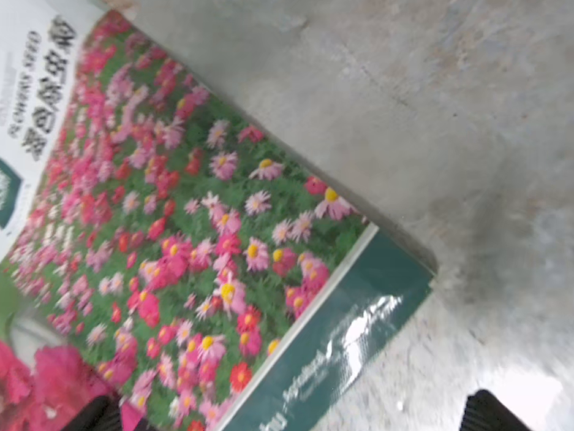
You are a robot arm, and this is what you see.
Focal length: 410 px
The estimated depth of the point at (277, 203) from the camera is 127 mm.
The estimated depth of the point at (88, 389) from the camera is 172 mm.
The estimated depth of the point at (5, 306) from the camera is 179 mm.
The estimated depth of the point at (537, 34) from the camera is 97 mm.
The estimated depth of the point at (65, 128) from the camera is 148 mm.
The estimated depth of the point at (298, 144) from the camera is 122 mm.
